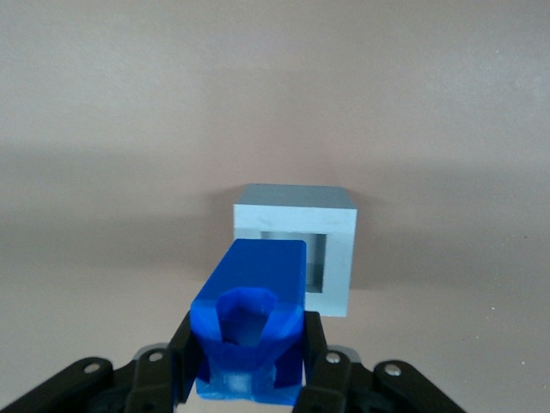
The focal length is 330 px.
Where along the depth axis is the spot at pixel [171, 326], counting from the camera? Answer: 36.3 cm.
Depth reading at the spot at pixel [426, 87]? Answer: 29.2 cm.
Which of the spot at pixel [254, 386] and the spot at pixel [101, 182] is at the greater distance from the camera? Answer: The spot at pixel [101, 182].
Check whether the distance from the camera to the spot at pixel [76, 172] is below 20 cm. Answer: Nope.
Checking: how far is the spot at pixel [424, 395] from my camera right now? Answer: 8.7 cm.
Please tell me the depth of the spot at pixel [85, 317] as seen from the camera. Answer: 36.3 cm.
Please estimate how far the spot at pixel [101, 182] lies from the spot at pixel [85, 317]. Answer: 15.7 cm.
